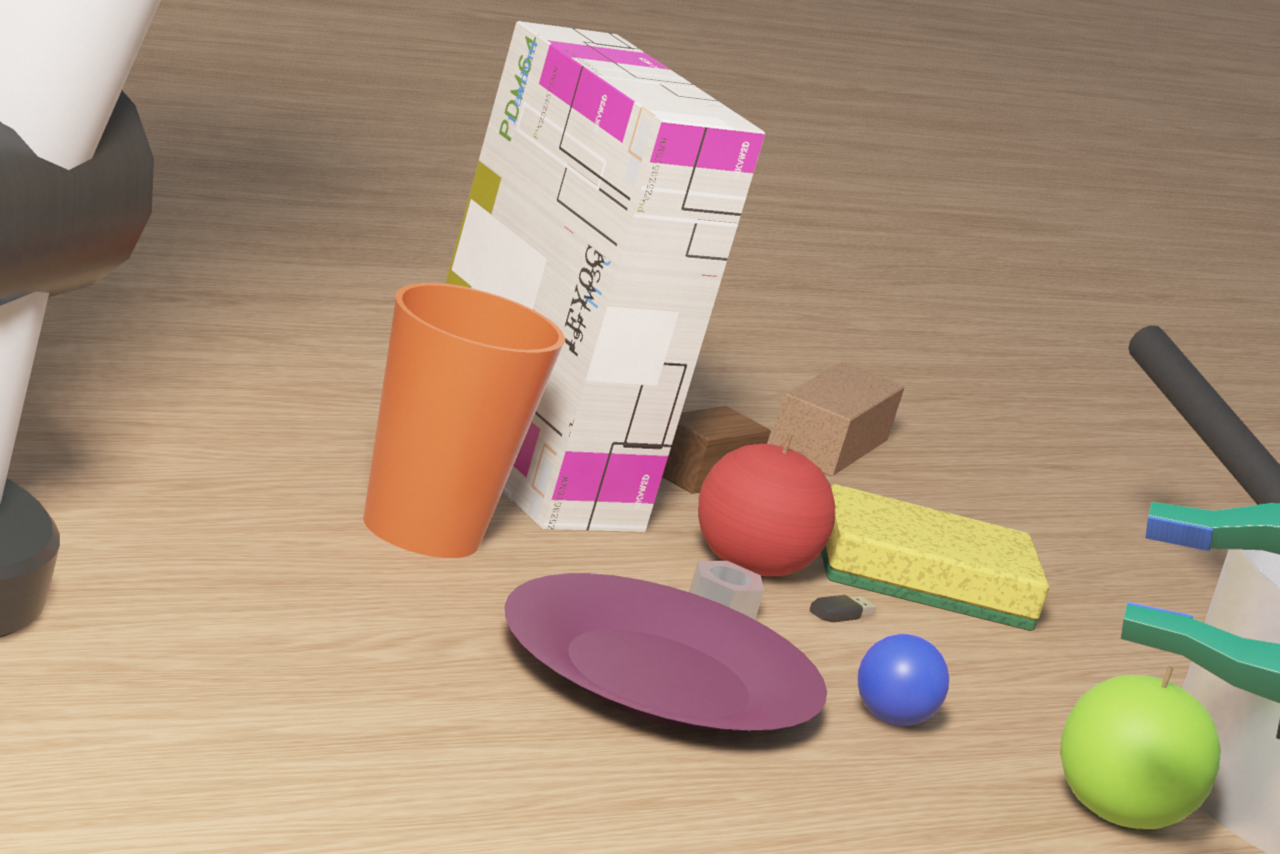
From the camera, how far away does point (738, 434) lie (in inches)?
70.06

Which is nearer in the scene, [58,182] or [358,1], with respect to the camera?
[58,182]

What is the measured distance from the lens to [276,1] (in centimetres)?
252.7

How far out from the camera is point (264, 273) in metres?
1.92

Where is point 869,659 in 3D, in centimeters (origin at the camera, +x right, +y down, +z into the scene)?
(10.6, 10.8, 154.1)

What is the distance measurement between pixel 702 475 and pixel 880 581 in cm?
12.1

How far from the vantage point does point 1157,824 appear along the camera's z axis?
1500 mm

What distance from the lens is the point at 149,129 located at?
211.9 cm

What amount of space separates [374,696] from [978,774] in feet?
0.95

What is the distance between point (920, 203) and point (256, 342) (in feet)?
2.69

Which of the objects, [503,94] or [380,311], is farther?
[380,311]

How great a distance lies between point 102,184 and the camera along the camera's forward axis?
134.2cm

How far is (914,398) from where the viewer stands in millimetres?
2038

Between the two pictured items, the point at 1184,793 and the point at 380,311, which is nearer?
the point at 1184,793

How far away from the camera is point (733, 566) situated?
1.64m

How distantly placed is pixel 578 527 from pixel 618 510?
0.02m

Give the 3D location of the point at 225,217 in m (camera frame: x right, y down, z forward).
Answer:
(-0.248, -0.125, 1.993)

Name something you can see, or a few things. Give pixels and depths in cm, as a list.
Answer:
- box (604,257): 162.6 cm
- cup (453,414): 155.5 cm
